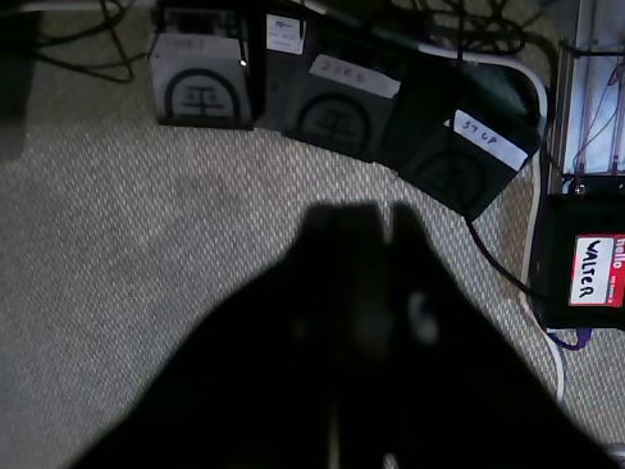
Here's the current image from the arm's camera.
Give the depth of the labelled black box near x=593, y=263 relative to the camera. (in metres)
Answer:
0.588 metres
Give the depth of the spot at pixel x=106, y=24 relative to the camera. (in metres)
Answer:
0.651 metres
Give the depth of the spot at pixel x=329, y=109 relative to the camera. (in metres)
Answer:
0.594 metres
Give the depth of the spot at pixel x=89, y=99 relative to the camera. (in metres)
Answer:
0.690 metres
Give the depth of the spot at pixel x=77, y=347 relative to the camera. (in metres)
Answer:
0.818 metres
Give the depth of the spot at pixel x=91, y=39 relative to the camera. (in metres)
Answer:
0.660 metres
